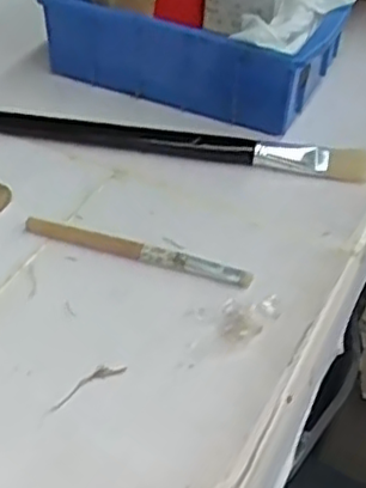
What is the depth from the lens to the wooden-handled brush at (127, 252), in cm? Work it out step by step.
Edges: (24, 222), (251, 279)
Physical size across the view ~ 12.8 cm
Size in the image = sqrt((251 - 24)**2 + (279 - 222)**2) = 234 px
Focal length ~ 790 px
Depth = focal length * physical size / size in the image = 790 * 12.8 / 234 = 43.2 cm
